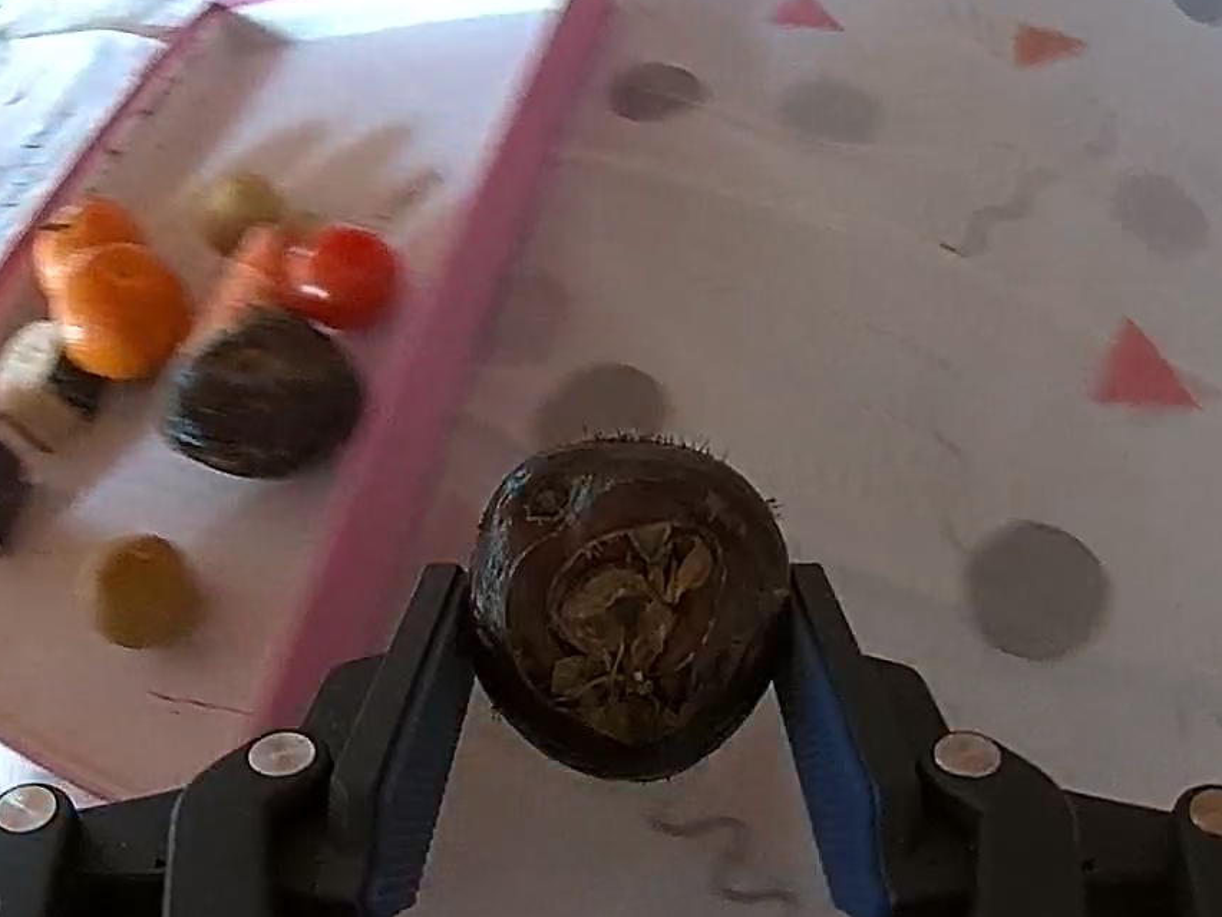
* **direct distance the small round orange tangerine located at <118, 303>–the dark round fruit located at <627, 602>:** 19 cm
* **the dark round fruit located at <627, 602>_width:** 4 cm
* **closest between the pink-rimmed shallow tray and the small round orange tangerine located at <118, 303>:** the small round orange tangerine
